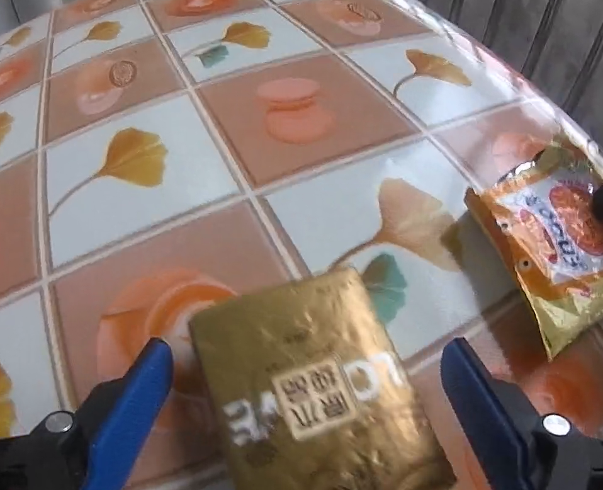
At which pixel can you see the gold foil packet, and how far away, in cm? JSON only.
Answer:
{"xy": [317, 410], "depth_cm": 9.1}

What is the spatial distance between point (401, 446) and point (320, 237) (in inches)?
3.50

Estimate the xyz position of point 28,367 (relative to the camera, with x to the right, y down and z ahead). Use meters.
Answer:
(-0.108, 0.048, 0.119)

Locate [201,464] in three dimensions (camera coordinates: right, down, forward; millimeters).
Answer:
(-32, 69, 105)

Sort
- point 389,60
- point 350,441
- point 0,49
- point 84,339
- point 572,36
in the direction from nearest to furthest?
point 350,441
point 84,339
point 389,60
point 0,49
point 572,36

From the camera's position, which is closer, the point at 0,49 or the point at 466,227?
the point at 466,227

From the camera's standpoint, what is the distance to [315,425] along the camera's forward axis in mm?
89

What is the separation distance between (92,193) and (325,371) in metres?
0.14

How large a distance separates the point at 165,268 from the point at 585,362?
17.4 centimetres

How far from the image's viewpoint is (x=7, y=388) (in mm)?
113

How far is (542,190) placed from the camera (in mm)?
153

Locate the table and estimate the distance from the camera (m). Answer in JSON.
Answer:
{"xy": [152, 173], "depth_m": 0.175}

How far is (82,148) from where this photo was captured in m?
0.19

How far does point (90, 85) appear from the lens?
0.22 meters

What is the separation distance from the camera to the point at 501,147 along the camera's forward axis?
0.19 m

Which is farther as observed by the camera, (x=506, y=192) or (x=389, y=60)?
(x=389, y=60)

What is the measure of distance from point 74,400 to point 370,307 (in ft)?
0.36

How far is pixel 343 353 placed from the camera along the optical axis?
100 mm

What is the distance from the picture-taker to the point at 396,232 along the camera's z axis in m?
0.16
